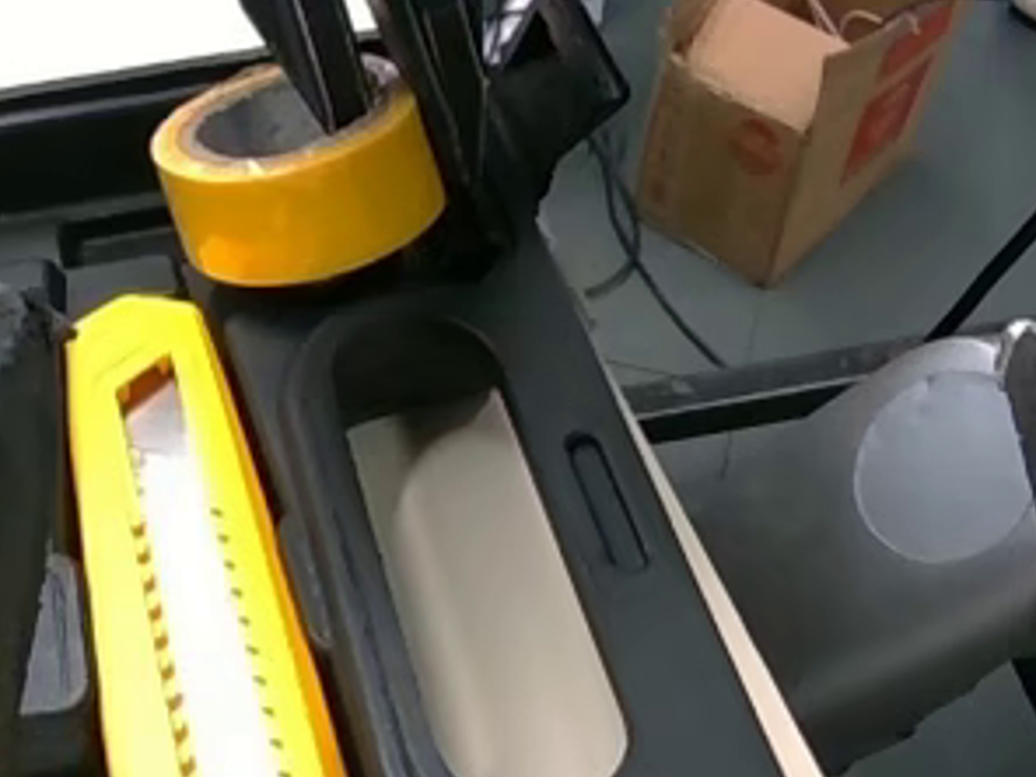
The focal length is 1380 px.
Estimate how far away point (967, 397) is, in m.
0.393
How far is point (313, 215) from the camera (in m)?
0.218
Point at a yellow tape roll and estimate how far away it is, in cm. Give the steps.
Pixel: (299, 187)
Edges: (171, 217), (423, 132)
Size in the image = sqrt((423 - 171)^2 + (217 - 132)^2) = 266 px
Real size: about 4.3 cm
Distance from the camera = focal length * real size / size in the image = 1380 * 4.3 / 266 = 22.3 cm
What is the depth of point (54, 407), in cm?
9.7
